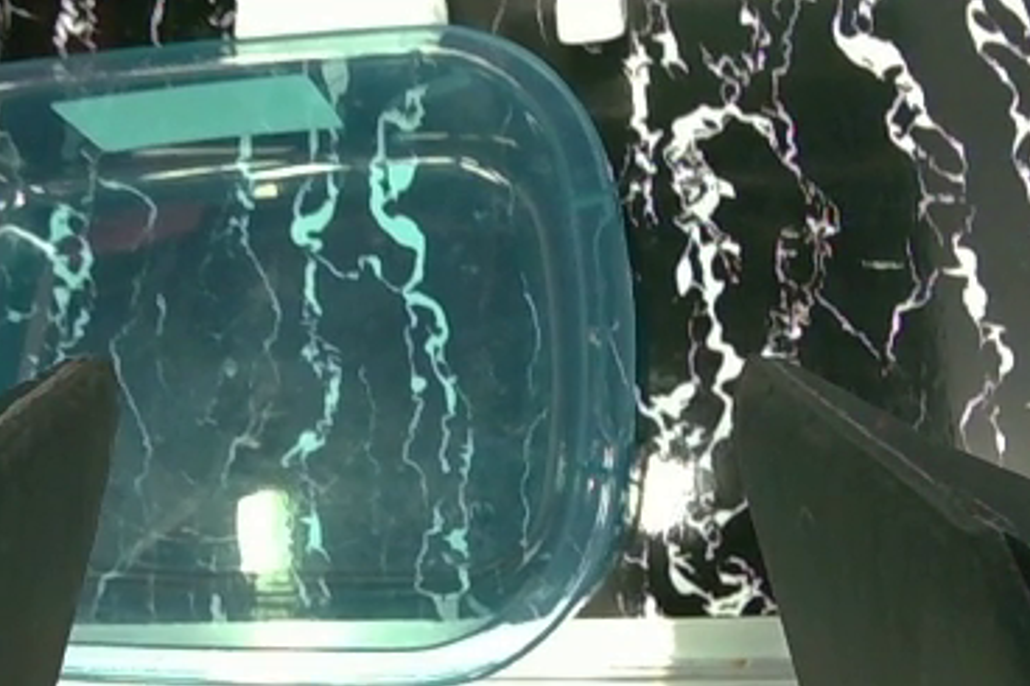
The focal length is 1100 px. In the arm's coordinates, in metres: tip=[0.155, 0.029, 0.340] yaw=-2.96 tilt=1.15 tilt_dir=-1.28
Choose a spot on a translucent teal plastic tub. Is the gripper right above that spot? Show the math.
Translucent teal plastic tub: at (340, 253)
Going straight down, the gripper lands at: (604, 476)
Error right in the picture: about -0.125 m
Error up in the picture: about 0.108 m
Picture right, in the arm's axes = (cos(yaw), sin(yaw)) = (cos(-2.96), sin(-2.96)) = (-0.984, -0.181)
Picture up, in the arm's axes = (-sin(yaw), cos(yaw)) = (0.181, -0.984)
Move = error right * picture right + error up * picture up = -0.125 * (-0.984, -0.181) + 0.108 * (0.181, -0.984) = (0.143, -0.084) m
Target = tip + move = (0.155, 0.029) + (0.143, -0.084) = (0.298, -0.055) m
Length of the move = sqrt(0.143^2 + (-0.084)^2) = 0.166 m
Lined up (within 0.02 m)? 0.166 >= 0.02, so no
